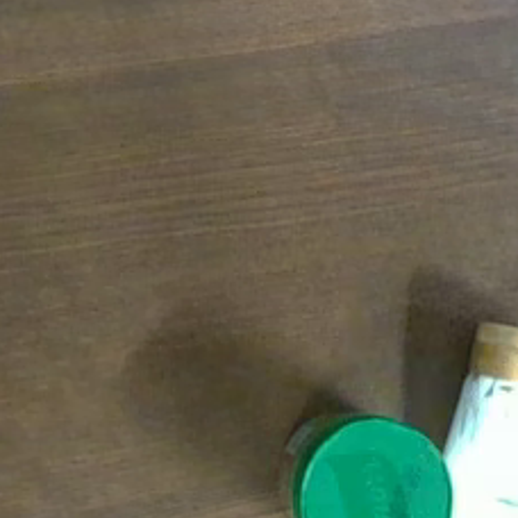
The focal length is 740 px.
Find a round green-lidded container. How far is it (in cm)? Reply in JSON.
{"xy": [369, 485], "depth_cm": 30.8}
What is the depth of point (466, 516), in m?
0.362
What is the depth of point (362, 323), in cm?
40.5
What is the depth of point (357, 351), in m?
0.402
